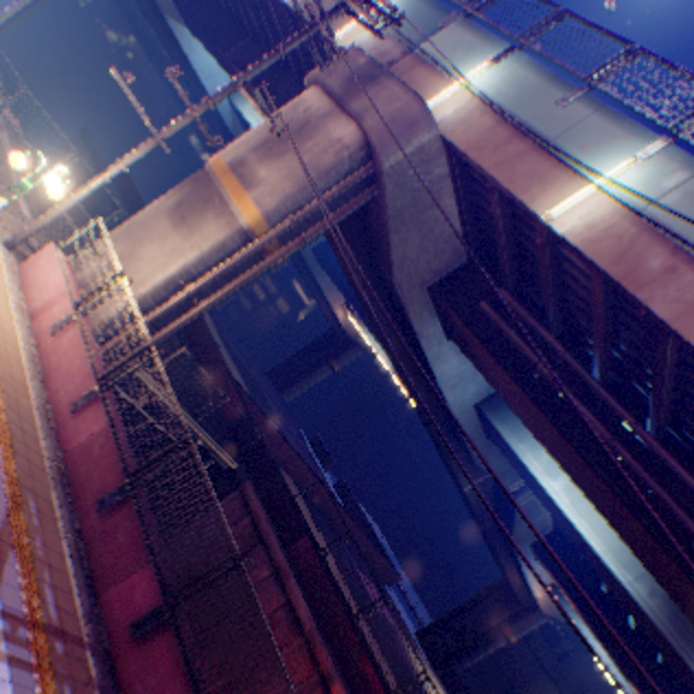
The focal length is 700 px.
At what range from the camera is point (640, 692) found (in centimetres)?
2524

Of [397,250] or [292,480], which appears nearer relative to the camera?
[397,250]

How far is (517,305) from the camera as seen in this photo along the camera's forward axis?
16.8m

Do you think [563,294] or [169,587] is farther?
[563,294]

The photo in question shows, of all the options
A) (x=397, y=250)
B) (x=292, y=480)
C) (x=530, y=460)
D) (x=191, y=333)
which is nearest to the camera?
(x=397, y=250)

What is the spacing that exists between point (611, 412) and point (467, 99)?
25.1 feet

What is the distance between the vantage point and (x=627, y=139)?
46.7 feet

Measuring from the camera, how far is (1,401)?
35.3 feet

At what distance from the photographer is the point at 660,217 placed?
41.8 feet

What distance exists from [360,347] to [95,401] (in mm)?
45152

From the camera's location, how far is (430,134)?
16262 mm

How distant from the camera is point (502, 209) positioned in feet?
52.0

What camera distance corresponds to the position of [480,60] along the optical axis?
17663 mm

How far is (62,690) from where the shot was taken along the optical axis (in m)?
7.30

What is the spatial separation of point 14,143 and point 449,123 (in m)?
13.9

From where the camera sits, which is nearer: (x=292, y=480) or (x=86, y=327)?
(x=86, y=327)

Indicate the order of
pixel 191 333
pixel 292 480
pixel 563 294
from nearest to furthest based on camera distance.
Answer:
pixel 563 294
pixel 191 333
pixel 292 480

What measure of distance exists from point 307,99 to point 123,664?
45.6 ft

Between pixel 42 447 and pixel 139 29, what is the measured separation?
7743cm

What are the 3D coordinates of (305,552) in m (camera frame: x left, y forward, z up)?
(1.31, 20.99, -6.48)

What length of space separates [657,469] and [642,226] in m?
4.49

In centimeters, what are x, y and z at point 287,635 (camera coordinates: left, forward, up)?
(174, 1918, -846)

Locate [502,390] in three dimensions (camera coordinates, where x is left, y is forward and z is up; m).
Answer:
(-3.84, 17.59, -1.22)
